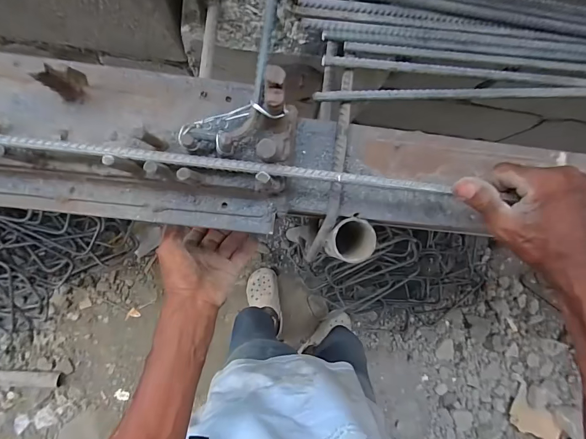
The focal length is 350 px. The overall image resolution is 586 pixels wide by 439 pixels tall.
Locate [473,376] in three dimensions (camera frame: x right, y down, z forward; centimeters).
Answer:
(68.2, 59.6, 131.0)

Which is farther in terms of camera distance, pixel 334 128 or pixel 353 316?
pixel 353 316

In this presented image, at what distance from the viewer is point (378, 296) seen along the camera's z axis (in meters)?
1.178

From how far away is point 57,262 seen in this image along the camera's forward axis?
43.71 inches

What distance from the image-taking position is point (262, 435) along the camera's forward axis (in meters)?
0.379

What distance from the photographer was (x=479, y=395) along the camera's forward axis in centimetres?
131.1

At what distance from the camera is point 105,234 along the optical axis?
3.737ft

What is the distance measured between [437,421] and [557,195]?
128.7cm

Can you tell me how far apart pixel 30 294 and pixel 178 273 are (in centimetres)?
105.8

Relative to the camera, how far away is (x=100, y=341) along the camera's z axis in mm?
1186

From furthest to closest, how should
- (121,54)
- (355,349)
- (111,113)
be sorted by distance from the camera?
1. (355,349)
2. (121,54)
3. (111,113)

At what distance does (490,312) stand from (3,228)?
5.492 feet

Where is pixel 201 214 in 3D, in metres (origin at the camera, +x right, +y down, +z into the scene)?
(-0.094, -0.005, 0.356)

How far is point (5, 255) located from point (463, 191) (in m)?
1.306

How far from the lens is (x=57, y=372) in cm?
113.6

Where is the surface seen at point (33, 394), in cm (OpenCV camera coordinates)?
(-84.9, 57.3, 113.1)

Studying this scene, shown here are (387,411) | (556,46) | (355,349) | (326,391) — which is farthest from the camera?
(387,411)

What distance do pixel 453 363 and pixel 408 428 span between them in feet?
0.958

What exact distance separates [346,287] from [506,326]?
655mm

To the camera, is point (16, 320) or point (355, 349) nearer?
point (355, 349)

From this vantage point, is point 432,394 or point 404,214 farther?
point 432,394

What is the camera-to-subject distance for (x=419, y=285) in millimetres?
1212

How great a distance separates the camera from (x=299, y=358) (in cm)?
58.6
